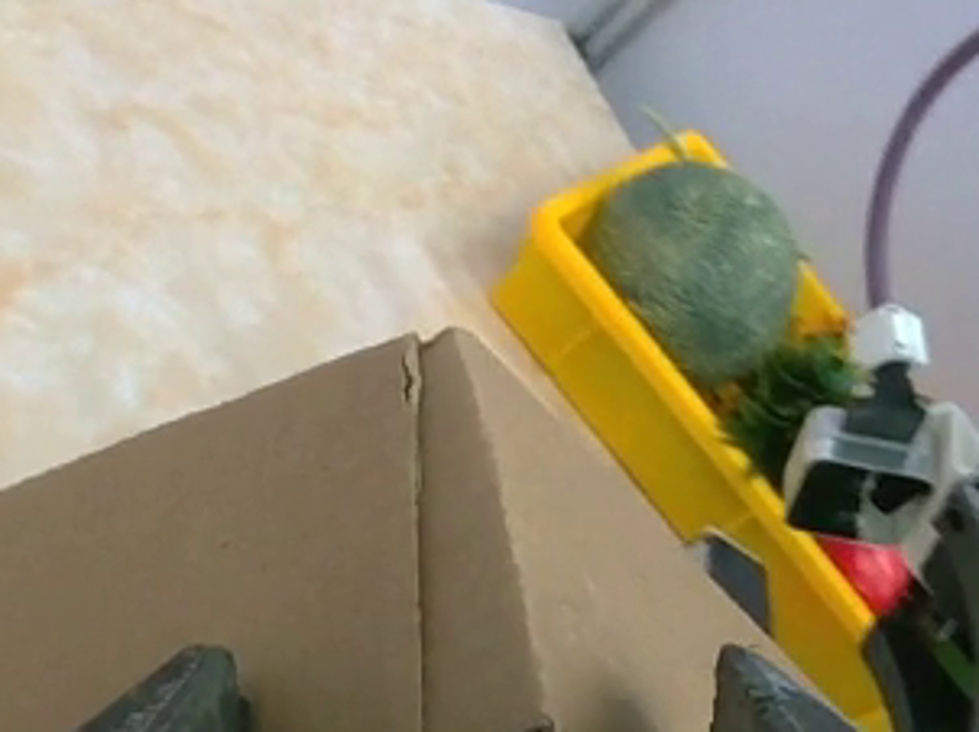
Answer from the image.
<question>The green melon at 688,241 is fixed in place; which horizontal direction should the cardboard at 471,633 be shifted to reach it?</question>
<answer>right</answer>
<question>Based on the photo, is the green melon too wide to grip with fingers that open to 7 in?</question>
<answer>no</answer>
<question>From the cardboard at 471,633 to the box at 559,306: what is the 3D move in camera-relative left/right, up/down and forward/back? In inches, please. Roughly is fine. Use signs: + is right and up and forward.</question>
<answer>[2, 5, 20]</answer>
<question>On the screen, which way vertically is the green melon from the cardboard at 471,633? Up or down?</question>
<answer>up</answer>
